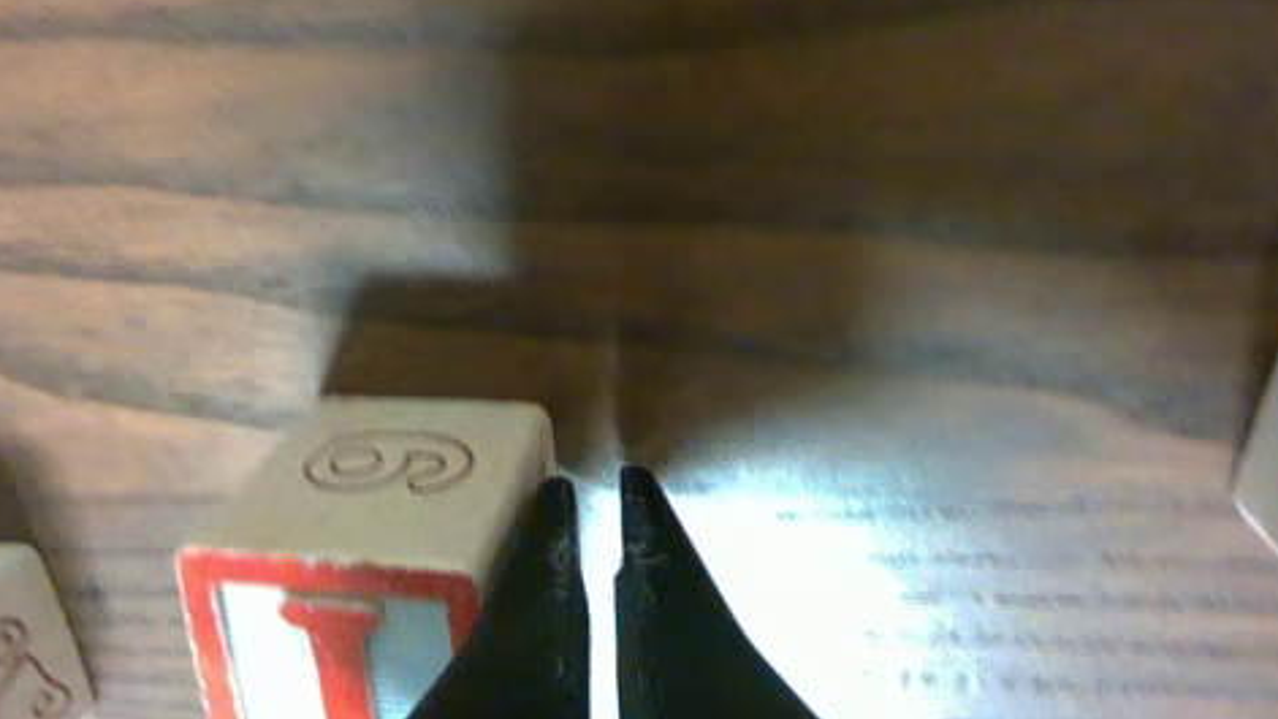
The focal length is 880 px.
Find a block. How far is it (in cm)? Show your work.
Position in the image: (337, 568)
Edges: (177, 560), (495, 560)
Span in pixels = 495 - 177 = 318 px
Real span ~ 3.1 cm
Distance from the camera = focal length * real span / span in pixels = 880 * 3.1 / 318 = 8.6 cm
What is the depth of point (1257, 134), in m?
0.081
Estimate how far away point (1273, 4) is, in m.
0.078
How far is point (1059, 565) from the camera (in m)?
0.097
